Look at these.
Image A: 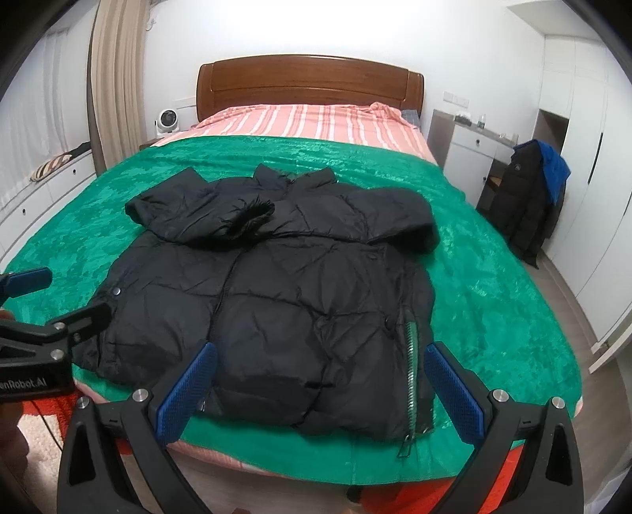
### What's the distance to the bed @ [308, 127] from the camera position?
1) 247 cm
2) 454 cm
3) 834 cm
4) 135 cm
4)

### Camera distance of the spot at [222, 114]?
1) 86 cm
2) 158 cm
2)

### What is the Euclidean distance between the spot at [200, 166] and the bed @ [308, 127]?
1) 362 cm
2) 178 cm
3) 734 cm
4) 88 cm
4)

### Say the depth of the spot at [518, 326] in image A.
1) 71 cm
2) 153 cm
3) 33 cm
3)

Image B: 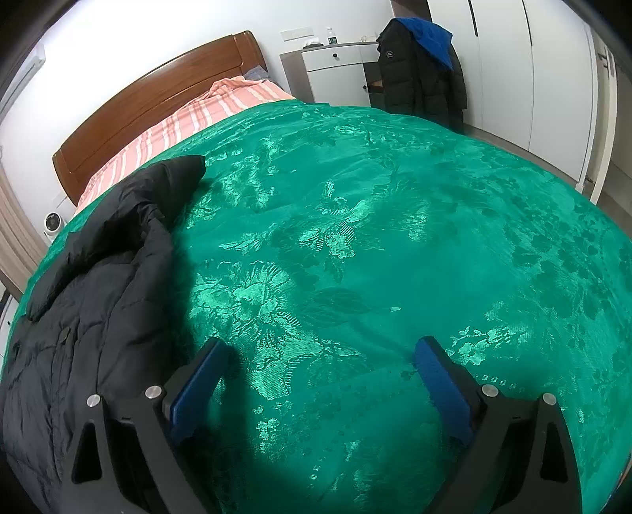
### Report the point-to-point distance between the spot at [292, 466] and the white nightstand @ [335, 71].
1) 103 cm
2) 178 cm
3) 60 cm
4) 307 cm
2)

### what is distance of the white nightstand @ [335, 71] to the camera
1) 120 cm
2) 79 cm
1)

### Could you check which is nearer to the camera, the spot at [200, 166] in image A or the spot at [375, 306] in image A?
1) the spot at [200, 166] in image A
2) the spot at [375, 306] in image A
2)

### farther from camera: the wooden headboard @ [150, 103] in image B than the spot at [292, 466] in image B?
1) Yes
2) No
1)

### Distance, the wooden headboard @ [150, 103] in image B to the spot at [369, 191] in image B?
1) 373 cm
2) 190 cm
2)

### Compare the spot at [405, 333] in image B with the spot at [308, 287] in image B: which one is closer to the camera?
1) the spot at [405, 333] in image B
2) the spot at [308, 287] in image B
1)

